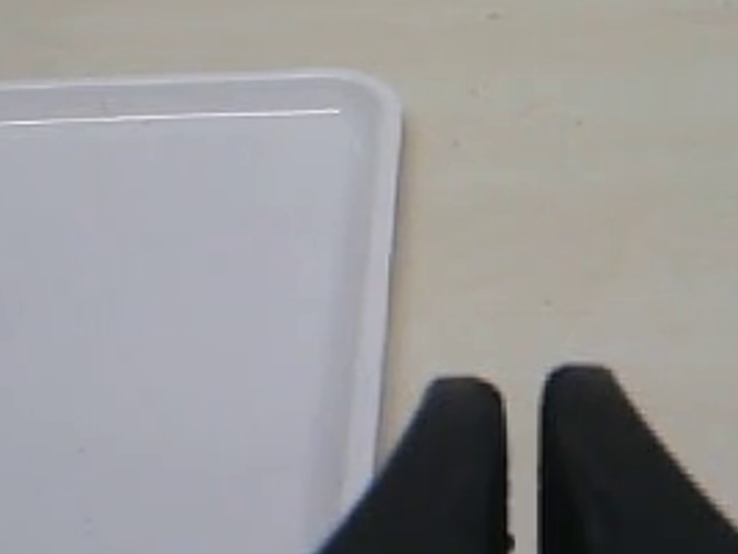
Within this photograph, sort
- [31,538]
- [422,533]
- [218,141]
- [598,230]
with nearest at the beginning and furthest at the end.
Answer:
[422,533], [31,538], [598,230], [218,141]

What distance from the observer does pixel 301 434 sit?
0.38m

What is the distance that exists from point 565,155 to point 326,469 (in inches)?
6.21

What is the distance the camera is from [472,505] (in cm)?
9.2

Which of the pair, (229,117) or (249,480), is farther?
(229,117)

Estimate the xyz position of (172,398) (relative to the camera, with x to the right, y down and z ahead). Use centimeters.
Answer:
(-5.5, 3.4, 39.4)

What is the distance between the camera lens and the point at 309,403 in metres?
0.39

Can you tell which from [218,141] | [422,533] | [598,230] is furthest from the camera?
[218,141]

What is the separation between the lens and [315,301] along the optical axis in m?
0.42

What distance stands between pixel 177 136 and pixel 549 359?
0.18 metres

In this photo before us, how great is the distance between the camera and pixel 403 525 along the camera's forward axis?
0.09m

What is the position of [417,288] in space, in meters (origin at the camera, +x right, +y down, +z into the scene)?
(0.015, 0.003, 0.421)

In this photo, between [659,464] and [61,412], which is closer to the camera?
[659,464]

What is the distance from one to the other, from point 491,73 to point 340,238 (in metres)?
0.11

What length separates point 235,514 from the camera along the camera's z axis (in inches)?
14.13

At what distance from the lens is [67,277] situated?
440 mm

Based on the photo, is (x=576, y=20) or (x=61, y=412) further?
(x=576, y=20)

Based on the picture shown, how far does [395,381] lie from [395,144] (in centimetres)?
11.0

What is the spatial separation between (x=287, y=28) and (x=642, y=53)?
0.15 meters

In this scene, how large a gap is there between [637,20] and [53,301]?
0.835ft

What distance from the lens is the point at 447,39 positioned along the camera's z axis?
53.6 cm

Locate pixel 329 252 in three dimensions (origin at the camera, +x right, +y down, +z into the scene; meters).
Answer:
(-0.013, -0.008, 0.437)

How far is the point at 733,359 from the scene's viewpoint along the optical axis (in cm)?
38.3
